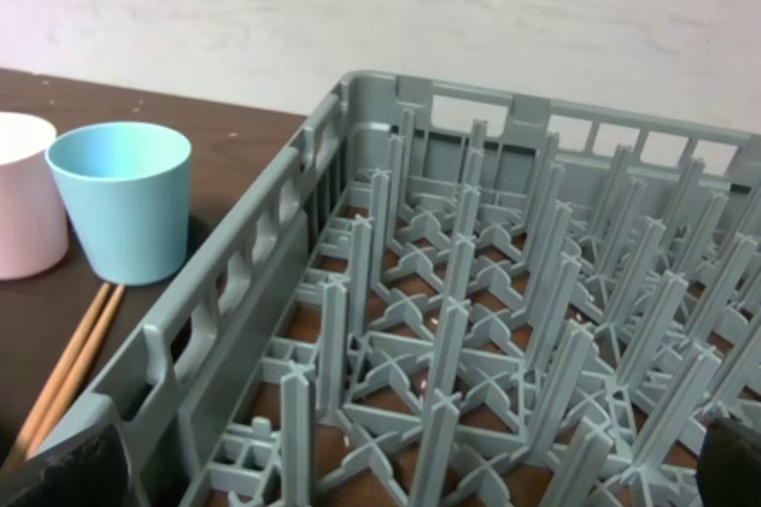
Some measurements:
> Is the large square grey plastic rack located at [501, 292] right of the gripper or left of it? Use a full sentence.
In the photo, the large square grey plastic rack located at [501, 292] is found to the right of the gripper.
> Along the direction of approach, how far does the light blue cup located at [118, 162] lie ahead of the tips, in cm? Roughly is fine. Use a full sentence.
Along the tool axis, the light blue cup located at [118, 162] sits beyond the tool tip by 28cm.
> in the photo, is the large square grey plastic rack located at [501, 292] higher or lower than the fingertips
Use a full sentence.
The large square grey plastic rack located at [501, 292] is higher in the photo.
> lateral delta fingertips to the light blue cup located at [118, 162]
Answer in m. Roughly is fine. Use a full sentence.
The off-center distance of the light blue cup located at [118, 162] from the gripper centerline is 0.19m left.
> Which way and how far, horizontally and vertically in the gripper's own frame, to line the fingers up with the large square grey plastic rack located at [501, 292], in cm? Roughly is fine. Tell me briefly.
You'd move 6cm right and 10cm down.
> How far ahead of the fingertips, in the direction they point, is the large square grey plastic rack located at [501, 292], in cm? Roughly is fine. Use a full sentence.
The forward distance from the fingertips along the gripper's pointing direction to the large square grey plastic rack located at [501, 292] is 27cm.
